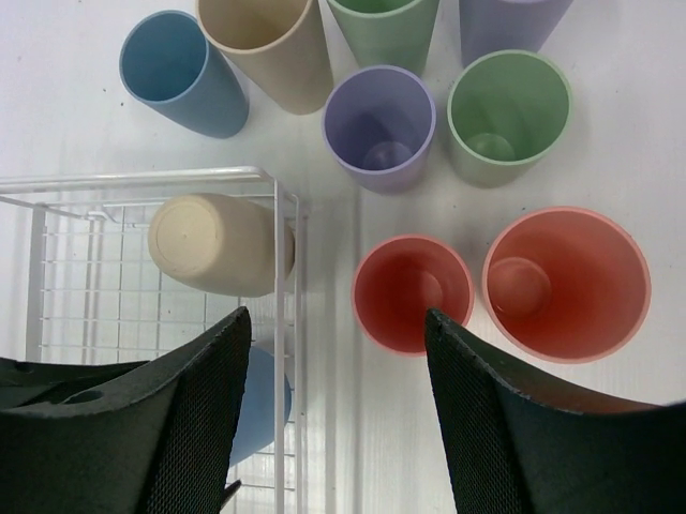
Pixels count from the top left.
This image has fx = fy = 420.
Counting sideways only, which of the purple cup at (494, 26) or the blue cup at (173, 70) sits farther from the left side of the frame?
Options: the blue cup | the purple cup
the purple cup
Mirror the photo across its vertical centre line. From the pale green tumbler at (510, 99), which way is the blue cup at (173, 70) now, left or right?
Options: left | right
right
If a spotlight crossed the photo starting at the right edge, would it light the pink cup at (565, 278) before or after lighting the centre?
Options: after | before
before
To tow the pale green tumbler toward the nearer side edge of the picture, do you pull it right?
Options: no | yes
yes
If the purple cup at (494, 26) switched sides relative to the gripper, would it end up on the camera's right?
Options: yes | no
no
